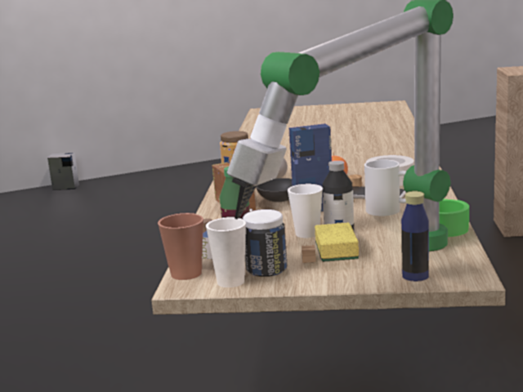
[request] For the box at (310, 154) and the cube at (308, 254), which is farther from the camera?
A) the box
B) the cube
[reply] A) the box
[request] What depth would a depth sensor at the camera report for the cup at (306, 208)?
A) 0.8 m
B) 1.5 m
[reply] B) 1.5 m
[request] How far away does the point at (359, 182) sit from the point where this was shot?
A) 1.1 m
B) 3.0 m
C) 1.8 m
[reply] C) 1.8 m
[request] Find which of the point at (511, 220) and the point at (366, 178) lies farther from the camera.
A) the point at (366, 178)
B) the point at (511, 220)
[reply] B) the point at (511, 220)
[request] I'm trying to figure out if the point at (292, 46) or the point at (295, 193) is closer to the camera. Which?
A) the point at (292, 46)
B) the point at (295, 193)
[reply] B) the point at (295, 193)
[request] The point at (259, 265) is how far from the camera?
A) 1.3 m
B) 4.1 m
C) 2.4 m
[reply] A) 1.3 m
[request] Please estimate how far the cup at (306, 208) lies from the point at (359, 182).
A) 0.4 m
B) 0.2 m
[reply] A) 0.4 m
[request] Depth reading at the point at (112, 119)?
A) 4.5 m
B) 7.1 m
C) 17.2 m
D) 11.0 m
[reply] A) 4.5 m
